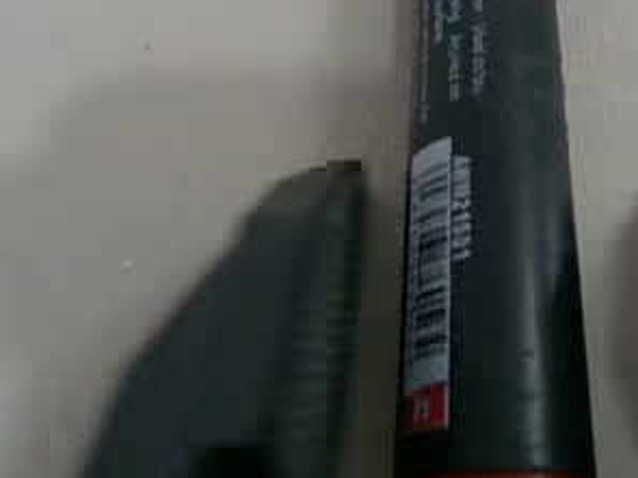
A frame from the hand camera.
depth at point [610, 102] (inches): 4
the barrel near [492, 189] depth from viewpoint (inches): 3
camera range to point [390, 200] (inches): 4
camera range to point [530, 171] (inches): 3
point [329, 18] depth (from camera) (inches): 5
